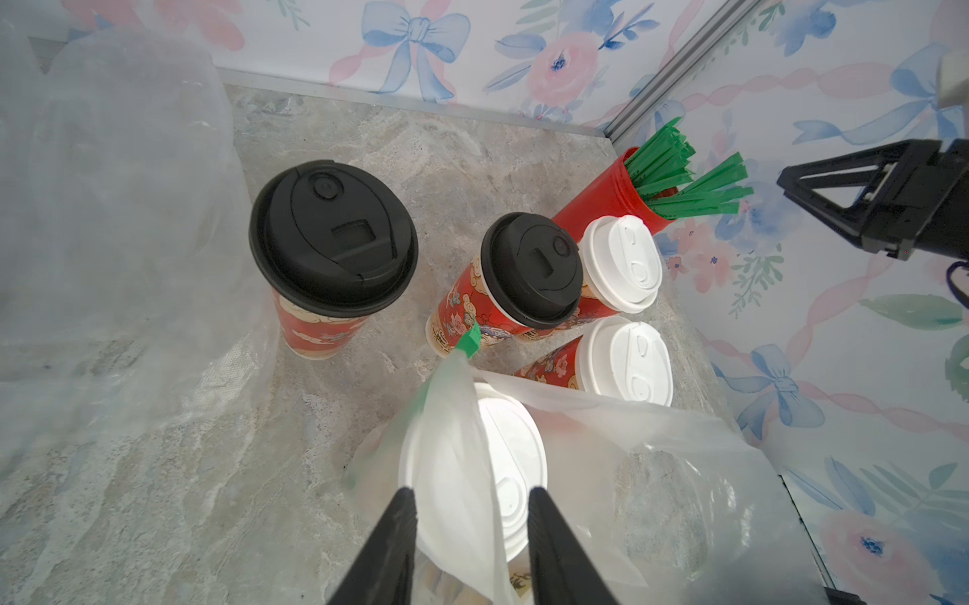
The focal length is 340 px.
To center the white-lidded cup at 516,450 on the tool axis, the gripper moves 0.9 in right and 2.6 in down.
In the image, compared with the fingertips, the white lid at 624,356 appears higher.
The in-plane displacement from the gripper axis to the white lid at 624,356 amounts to 4.3 in right and 2.1 in down.
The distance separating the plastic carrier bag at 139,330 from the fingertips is 12.4 in.
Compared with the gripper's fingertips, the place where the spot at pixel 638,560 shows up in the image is lower.
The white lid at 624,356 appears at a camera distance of 9.8 in.
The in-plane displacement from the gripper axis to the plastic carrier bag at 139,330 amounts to 10.4 in left and 1.8 in down.
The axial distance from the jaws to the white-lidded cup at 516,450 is 3.0 in.
